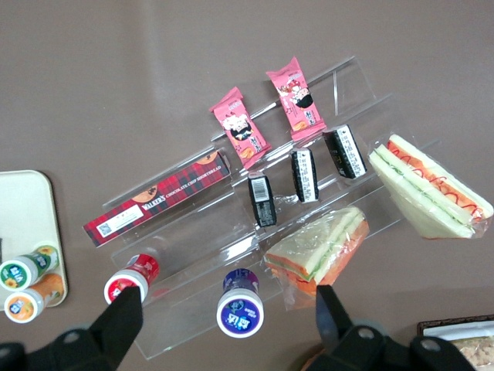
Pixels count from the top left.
lateral move to align with the sandwich at 441,208 (meters):
right by 0.22
the sandwich at 441,208 depth along approach from the gripper tips (meters):
0.18
